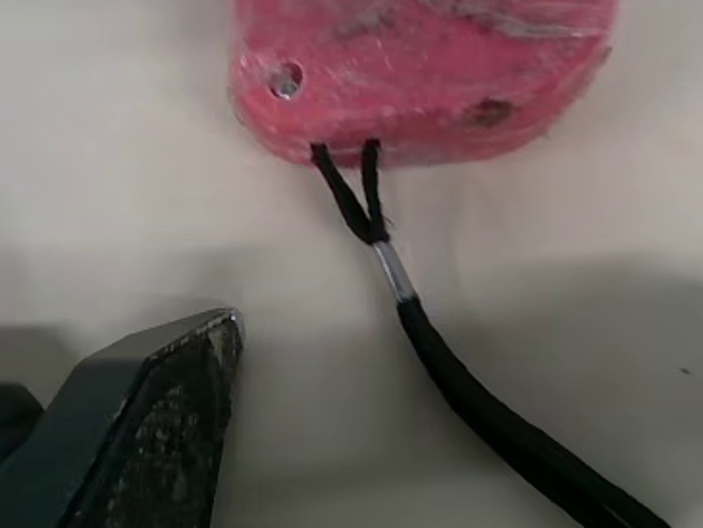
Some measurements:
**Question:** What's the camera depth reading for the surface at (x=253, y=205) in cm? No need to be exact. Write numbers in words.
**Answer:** Eleven centimetres

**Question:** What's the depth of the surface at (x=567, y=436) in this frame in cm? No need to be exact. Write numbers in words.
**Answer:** Ten centimetres

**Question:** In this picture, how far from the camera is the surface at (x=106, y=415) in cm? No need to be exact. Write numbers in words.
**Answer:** Seven centimetres

